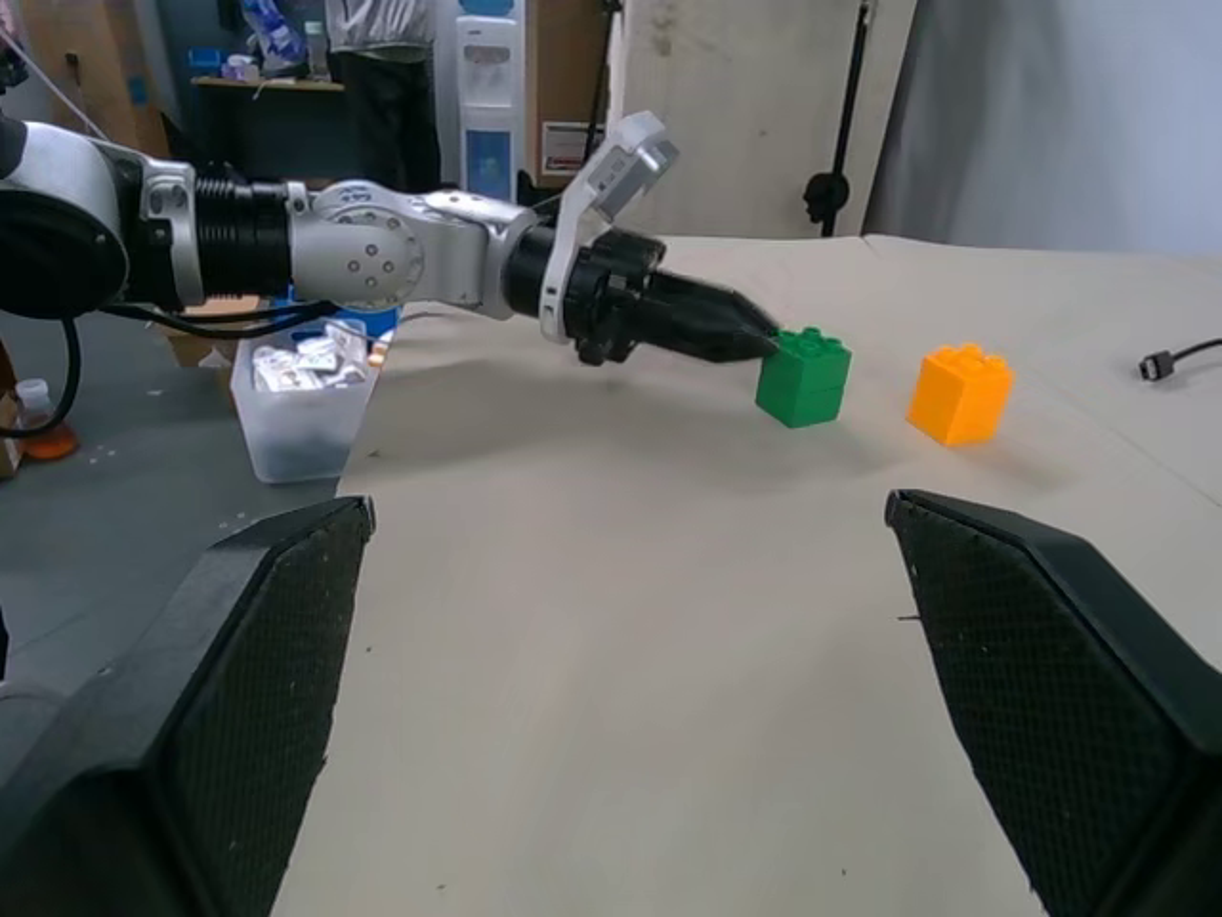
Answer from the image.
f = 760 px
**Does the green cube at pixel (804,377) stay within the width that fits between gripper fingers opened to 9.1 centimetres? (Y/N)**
Y

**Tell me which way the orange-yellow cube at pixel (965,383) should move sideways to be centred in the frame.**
left

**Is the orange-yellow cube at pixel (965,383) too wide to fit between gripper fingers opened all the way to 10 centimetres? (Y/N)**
N

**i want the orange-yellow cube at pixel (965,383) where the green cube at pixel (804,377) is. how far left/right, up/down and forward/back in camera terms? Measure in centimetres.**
left: 7.5 centimetres / up: 0.3 centimetres / forward: 0.9 centimetres

